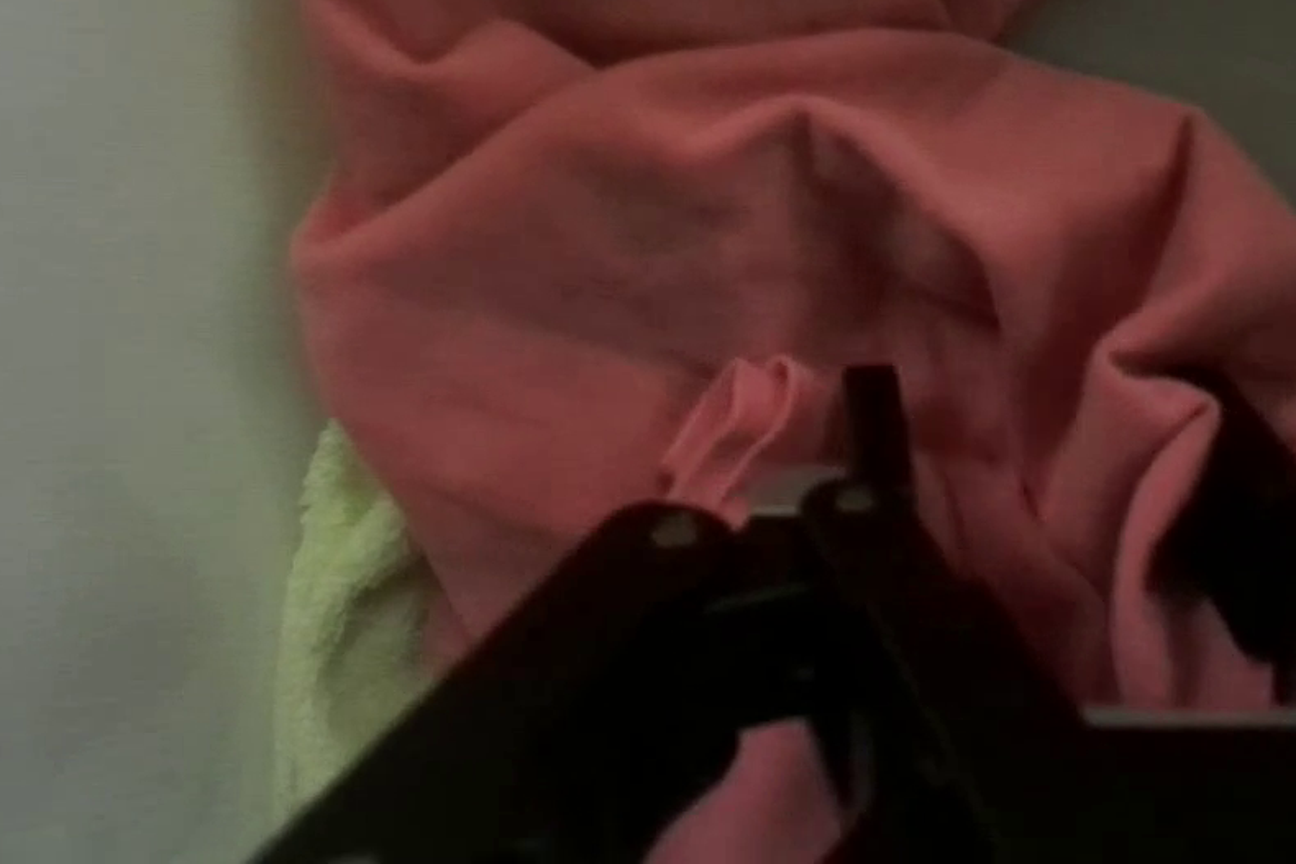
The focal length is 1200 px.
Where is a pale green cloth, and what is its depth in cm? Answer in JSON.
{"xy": [346, 617], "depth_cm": 19.7}
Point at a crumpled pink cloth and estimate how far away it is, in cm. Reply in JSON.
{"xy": [683, 194], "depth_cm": 15.5}
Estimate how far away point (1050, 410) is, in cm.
15.8
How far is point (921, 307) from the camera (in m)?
0.162
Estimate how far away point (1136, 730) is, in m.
0.094
